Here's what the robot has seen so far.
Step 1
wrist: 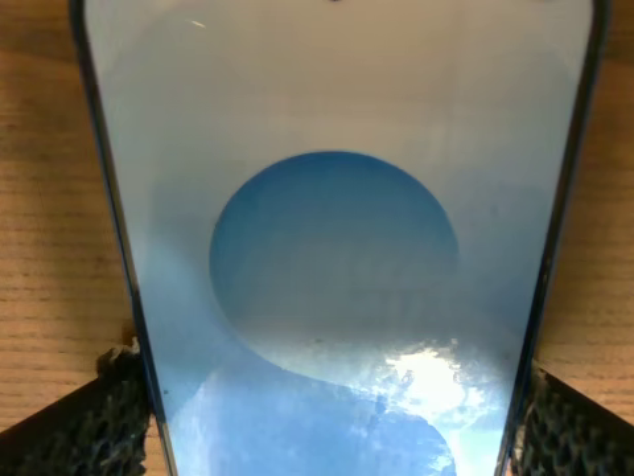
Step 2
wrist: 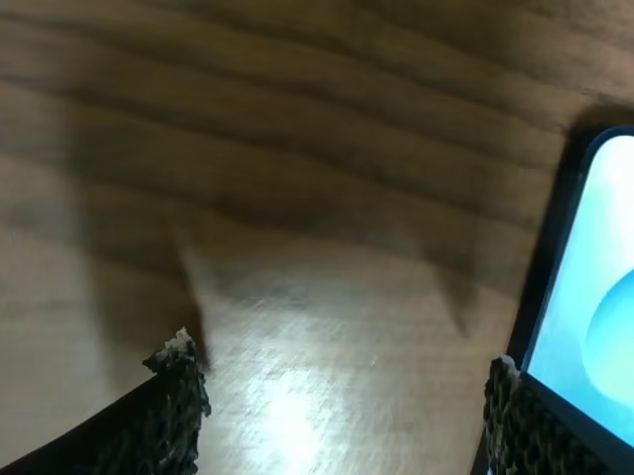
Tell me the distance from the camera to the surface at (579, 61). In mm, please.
96 millimetres
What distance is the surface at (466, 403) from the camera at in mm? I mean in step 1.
80 millimetres
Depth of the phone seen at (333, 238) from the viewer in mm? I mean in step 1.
71 millimetres
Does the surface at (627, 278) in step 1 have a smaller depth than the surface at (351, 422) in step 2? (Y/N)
Y
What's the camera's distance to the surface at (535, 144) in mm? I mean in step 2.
101 millimetres
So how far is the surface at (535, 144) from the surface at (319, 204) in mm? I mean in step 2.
55 millimetres
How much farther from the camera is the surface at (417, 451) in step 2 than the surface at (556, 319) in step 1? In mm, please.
36 millimetres
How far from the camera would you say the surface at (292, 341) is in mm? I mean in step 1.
79 millimetres
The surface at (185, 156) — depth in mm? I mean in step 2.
93 millimetres
